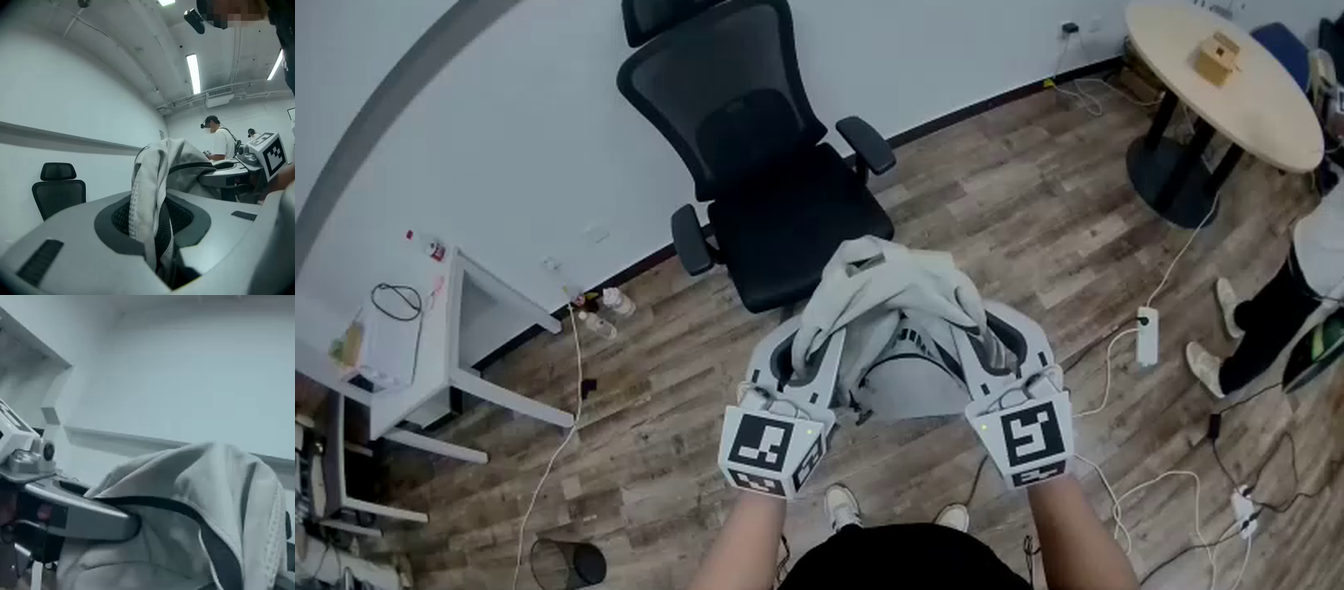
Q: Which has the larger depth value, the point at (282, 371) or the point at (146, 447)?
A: the point at (146, 447)
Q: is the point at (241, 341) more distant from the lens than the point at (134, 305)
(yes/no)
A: no
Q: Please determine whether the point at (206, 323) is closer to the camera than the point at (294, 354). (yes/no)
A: no
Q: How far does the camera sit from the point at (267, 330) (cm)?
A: 126 centimeters
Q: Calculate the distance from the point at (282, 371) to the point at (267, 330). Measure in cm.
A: 44 centimeters
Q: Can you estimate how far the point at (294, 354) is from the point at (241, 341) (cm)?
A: 42 centimeters
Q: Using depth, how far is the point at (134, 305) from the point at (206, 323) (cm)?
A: 108 centimeters
